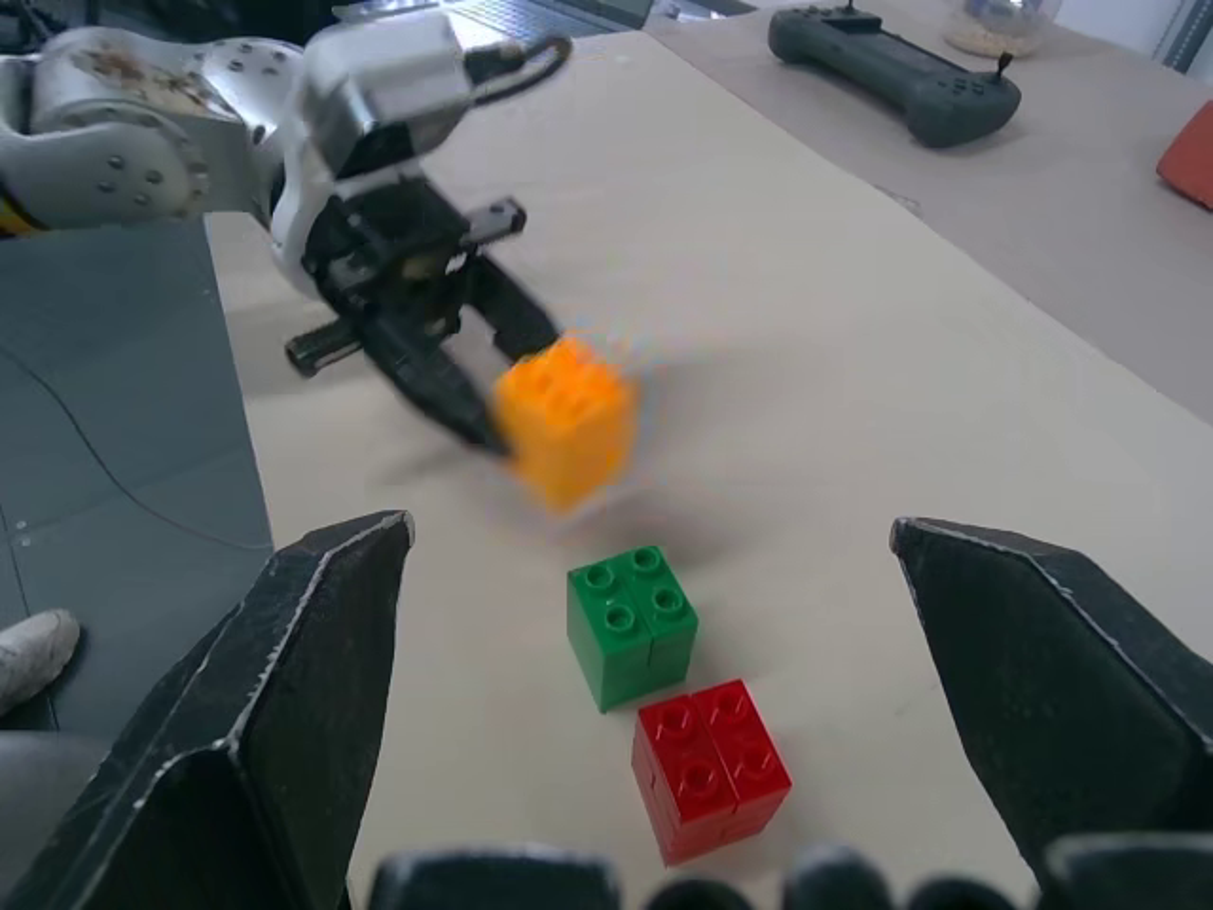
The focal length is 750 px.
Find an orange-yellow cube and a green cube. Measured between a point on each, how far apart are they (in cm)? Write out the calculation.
Orange-yellow cube: pixel (563, 421), depth ≈ 22.3 cm
Green cube: pixel (633, 622), depth ≈ 21.5 cm
Gap in the image plane ≈ 6.1 cm
Depth gap = 22.3 - 21.5 = 0.8 cm
Distance = √(gap in the image plane² + depth gap²) = √(6.1² + 0.8²) = 6.2 cm
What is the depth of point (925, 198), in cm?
47.0
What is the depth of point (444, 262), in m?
0.27
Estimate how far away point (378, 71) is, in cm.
21.3
